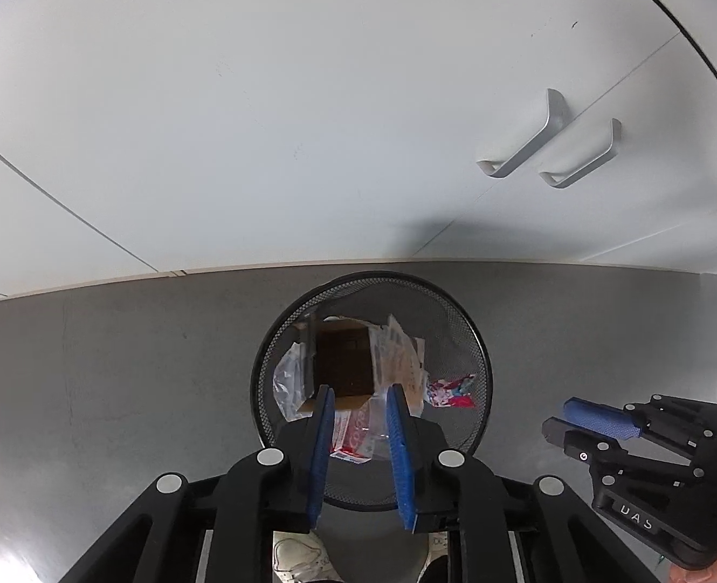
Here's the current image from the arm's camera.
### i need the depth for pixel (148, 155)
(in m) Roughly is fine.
0.19m

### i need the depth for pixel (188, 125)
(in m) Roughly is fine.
0.17m

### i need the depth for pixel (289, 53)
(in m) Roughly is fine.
0.13m

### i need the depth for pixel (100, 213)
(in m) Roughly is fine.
0.24m

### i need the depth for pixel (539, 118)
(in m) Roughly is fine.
0.18m

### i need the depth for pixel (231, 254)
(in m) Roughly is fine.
0.43m

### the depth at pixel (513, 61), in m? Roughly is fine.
0.13m

